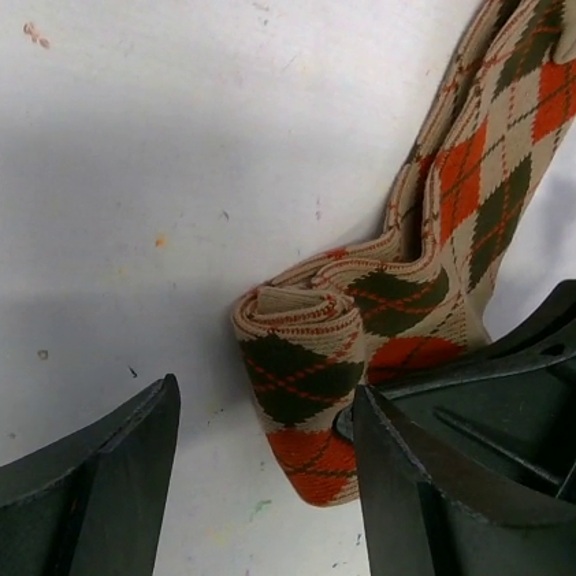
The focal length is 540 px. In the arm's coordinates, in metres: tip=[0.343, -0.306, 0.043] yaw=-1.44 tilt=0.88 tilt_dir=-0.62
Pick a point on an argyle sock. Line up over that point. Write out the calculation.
Argyle sock: at (378, 309)
Where the gripper would land: (208, 365)
Gap right in the picture ≈ 0.057 m
Gap up in the picture ≈ 0.014 m
Picture right, in the arm's axes = (cos(yaw), sin(yaw)) = (cos(-1.44), sin(-1.44)) = (0.130, -0.991)
Picture up, in the arm's axes = (-sin(yaw), cos(yaw)) = (0.991, 0.130)
Move = gap right · picture right + gap up · picture up = 0.057 · (0.130, -0.991) + 0.014 · (0.991, 0.130) = (0.021, -0.055) m
Target = tip + move = (0.343, -0.306) + (0.021, -0.055) = (0.364, -0.361) m
Length of the move = √(0.021² + (-0.055)²) = 0.059 m
Lined up already (within 0.02 m)? 0.059 ≥ 0.02, so no
